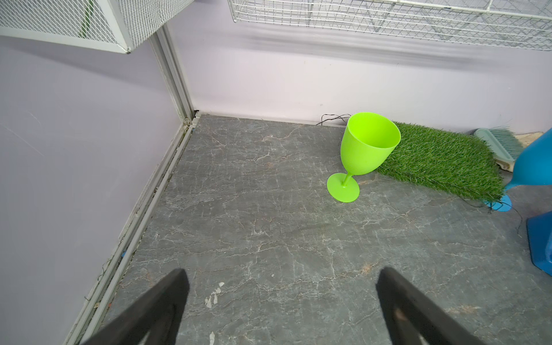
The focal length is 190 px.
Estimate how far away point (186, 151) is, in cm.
48.7
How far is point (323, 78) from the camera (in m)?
0.51
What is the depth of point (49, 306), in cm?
27.5
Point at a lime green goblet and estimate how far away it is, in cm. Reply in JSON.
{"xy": [366, 147], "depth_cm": 29.6}
